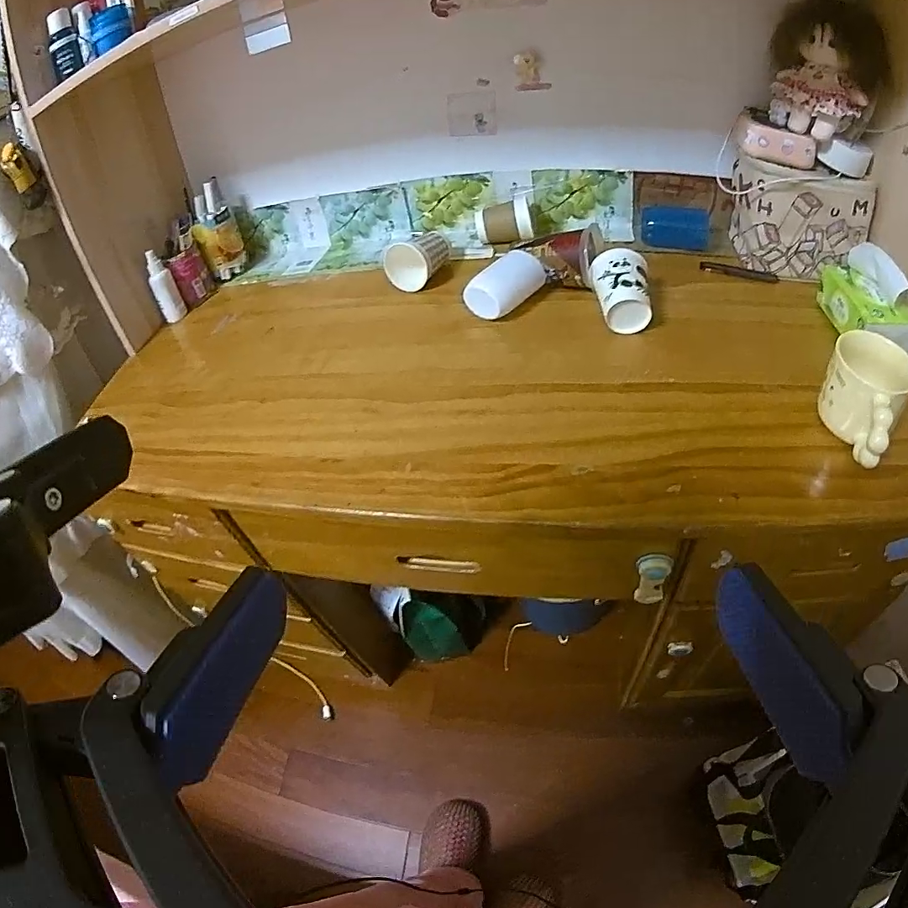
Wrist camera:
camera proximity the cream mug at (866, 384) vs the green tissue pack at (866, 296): the cream mug
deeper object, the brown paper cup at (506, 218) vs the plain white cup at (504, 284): the brown paper cup
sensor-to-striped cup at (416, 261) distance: 65.7cm
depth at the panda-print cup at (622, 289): 53.9cm
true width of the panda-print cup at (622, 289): 6.2cm
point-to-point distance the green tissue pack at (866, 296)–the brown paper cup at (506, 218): 49.9cm
